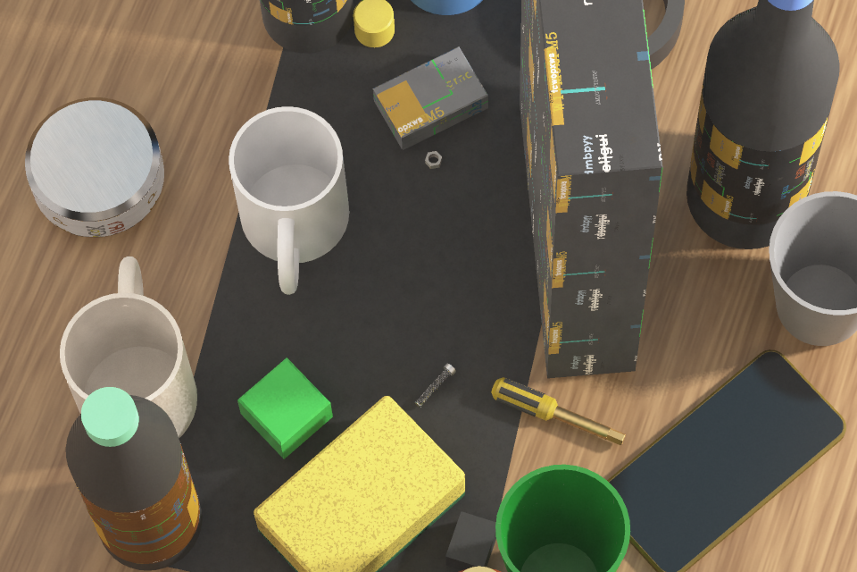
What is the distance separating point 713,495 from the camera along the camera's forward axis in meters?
1.73

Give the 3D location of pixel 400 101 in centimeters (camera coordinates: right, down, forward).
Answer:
(-1.8, -11.7, 181.6)

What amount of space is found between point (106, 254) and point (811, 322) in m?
0.44

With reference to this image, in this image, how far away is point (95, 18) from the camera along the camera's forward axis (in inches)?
73.45

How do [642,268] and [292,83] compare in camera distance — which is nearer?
[642,268]

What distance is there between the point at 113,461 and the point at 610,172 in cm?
32.4

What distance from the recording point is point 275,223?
1.74 m

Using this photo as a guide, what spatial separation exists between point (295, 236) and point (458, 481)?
0.18m

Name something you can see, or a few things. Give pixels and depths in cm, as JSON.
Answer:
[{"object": "box", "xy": [430, 98], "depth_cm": 181.6}, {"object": "mug", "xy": [129, 349], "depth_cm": 177.6}]

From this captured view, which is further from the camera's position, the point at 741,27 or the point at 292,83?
the point at 292,83

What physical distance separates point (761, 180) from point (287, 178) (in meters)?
0.31

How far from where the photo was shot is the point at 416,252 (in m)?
1.80

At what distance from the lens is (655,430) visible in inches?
69.05

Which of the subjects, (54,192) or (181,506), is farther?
(54,192)

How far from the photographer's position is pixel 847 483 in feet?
5.71

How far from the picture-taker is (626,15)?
1509 millimetres

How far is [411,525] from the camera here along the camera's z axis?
5.570 ft

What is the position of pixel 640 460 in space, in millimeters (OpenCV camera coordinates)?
(129, 106, 1738)
